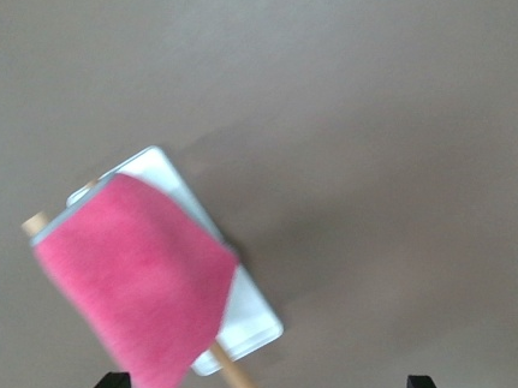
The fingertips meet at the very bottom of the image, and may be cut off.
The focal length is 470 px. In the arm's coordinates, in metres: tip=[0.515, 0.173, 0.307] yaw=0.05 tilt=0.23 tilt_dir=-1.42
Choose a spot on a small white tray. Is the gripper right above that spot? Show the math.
Small white tray: at (252, 326)
Where the gripper would land: (281, 173)
Gap right in the picture ≈ -0.037 m
Gap up in the picture ≈ -0.166 m
Picture right, in the arm's axes = (cos(yaw), sin(yaw)) = (cos(0.05), sin(0.05)) = (0.999, 0.050)
Picture up, in the arm's axes = (-sin(yaw), cos(yaw)) = (-0.050, 0.999)
Move = gap right × picture right + gap up × picture up = -0.037 × (0.999, 0.050) + (-0.166) × (-0.050, 0.999) = (-0.029, -0.168) m
New position = tip + move = (0.515, 0.173) + (-0.029, -0.168) = (0.486, 0.005) m
Distance to move = √((-0.029)² + (-0.168)²) = 0.170 m
Lined up (within 0.02 m)? 0.170 ≥ 0.02, so no
